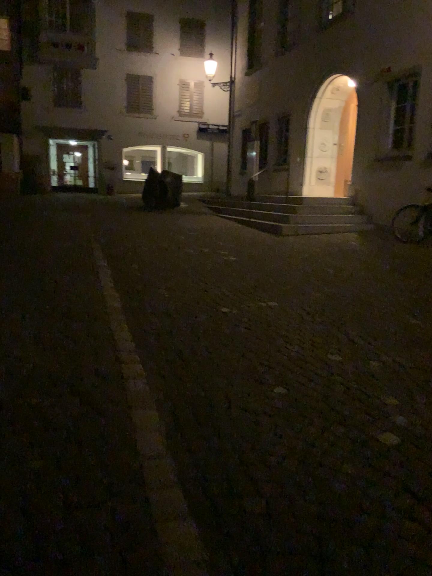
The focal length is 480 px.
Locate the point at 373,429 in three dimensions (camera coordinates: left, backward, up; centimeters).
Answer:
(-83, -252, -78)

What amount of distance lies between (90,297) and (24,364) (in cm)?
158

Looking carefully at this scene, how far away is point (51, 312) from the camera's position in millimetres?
4098

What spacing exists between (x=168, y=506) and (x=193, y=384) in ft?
3.64

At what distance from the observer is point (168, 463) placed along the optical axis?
7.09 ft

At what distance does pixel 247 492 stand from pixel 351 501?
42 centimetres

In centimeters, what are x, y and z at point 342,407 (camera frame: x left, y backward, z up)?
(-73, -275, -72)

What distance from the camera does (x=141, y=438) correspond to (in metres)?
2.33

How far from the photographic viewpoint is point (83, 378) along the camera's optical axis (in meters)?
2.93

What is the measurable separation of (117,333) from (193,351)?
0.66m

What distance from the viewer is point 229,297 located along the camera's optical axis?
4840mm

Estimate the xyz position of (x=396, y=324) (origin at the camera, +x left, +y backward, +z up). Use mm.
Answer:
(-1613, -4273, -378)

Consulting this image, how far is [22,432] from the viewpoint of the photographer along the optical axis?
7.60 ft

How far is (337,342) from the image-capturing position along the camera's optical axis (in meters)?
3.78

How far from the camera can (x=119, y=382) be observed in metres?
2.91

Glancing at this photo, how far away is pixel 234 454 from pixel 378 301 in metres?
3.14

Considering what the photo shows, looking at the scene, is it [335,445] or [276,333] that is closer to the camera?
[335,445]

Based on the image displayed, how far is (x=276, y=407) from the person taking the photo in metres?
2.73

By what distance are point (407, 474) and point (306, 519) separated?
592 mm
